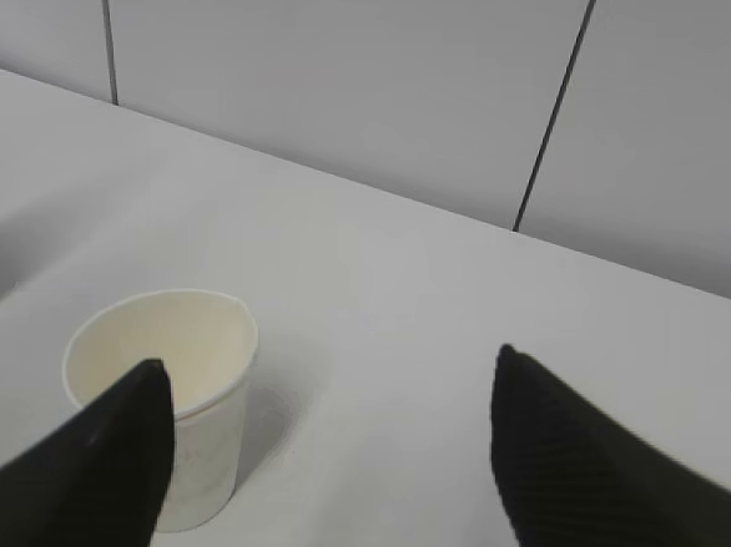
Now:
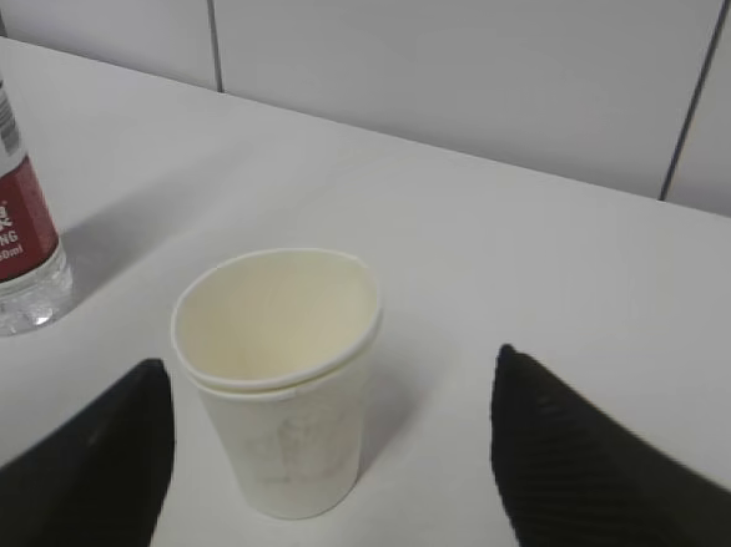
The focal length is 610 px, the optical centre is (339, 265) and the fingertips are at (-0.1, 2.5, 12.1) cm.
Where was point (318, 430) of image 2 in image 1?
[199, 455]
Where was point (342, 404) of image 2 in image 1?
[221, 431]
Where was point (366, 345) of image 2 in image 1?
[243, 380]
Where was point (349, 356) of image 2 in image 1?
[229, 391]
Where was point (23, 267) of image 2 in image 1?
out of view
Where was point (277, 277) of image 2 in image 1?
[164, 316]
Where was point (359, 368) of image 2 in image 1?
[237, 399]
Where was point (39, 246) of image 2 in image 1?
out of view
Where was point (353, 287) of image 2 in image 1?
[234, 326]
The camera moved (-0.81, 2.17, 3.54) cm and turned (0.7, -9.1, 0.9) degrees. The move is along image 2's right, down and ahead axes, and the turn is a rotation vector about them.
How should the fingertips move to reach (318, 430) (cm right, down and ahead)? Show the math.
Match in image 1: (199, 455)
Lens distortion: small
With the camera's turn undone = (199, 455) rotated by (-0.7, 9.1, -0.9) degrees = (301, 460)
Parallax in y = 460 - 430 = 30 px
Pixels from centre = 460 - 265 = 195 px
Depth = (focal length * move down - pixels from centre * move ahead) / parallax = (610 * 2.17 - 195 * 3.54) / 30 = (1323.7 - 690.3) / 30 = 633.4 / 30 = 21.1 cm
Right of the camera = (x - centre x) * depth / focal length = (318 - 339) * 21.1 / 610 = -0.7 cm
Down from the camera = (y - centre y) * depth / focal length = (430 - 265) * 21.1 / 610 = 5.7 cm
Offset = (right, down, depth) - fingertips = (-0.7, 5.7, 21.1) - (-0.1, 2.5, 12.1) = (-0.6, 3.2, 9.0) cm
Between the fingers? no
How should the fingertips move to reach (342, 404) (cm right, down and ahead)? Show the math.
Match in image 1: (221, 431)
Lens distortion: small
With the camera's turn undone = (221, 431) rotated by (-0.7, 9.1, -0.9) degrees = (322, 437)
Parallax in y = 437 - 404 = 33 px
Pixels from centre = 437 - 265 = 172 px
Depth = (focal length * move down - pixels from centre * move ahead) / parallax = (610 * 2.17 - 172 * 3.54) / 33 = (1323.7 - 608.88) / 33 = 714.82 / 33 = 21.7 cm
Right of the camera = (x - centre x) * depth / focal length = (342 - 339) * 21.7 / 610 = 0.1 cm
Down from the camera = (y - centre y) * depth / focal length = (404 - 265) * 21.7 / 610 = 4.9 cm
Offset = (right, down, depth) - fingertips = (0.1, 4.9, 21.7) - (-0.1, 2.5, 12.1) = (0.2, 2.4, 9.6) cm
Between the fingers? no
